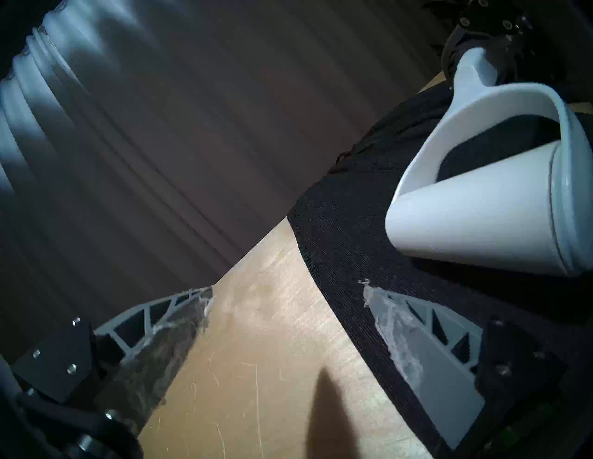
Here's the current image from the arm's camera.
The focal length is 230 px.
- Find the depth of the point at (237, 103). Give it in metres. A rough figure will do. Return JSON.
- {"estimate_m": 1.05}
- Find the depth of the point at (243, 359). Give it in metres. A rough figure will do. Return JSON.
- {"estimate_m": 0.22}
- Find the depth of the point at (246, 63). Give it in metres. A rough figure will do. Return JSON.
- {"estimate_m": 1.00}
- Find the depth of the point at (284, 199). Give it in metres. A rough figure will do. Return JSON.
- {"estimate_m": 1.19}
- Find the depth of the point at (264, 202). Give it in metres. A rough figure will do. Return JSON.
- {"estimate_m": 1.17}
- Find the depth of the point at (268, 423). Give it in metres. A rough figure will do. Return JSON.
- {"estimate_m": 0.14}
